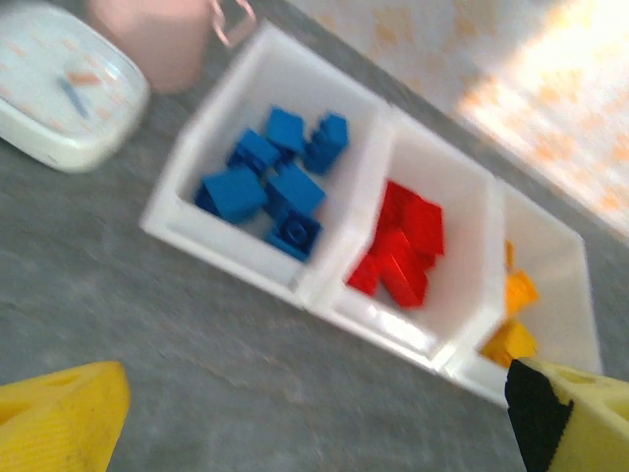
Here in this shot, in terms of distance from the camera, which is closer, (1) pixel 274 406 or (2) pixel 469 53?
(1) pixel 274 406

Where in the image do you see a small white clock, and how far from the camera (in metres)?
(59, 93), 0.246 metres

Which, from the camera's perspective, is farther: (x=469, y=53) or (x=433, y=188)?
(x=469, y=53)

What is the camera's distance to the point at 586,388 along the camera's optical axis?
0.237ft

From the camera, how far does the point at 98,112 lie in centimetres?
25.6

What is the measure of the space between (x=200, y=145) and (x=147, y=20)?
111mm

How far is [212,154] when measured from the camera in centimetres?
29.5

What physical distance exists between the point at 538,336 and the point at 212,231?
31.8 centimetres

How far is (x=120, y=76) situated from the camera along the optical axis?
0.271m

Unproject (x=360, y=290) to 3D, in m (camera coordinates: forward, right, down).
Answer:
(0.279, 0.036, 0.039)

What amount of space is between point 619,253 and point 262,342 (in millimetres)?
595

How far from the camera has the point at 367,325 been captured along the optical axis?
27.7cm

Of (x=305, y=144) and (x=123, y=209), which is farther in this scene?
(x=305, y=144)

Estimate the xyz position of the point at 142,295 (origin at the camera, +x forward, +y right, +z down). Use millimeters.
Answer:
(251, -109, 38)

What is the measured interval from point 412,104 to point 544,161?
23.4cm

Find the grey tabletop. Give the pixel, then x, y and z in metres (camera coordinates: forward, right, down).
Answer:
[197, 374], at (0.247, -0.072, 0.088)

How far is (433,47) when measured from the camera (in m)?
0.482

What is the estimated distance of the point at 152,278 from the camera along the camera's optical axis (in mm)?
259

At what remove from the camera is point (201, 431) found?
0.235m
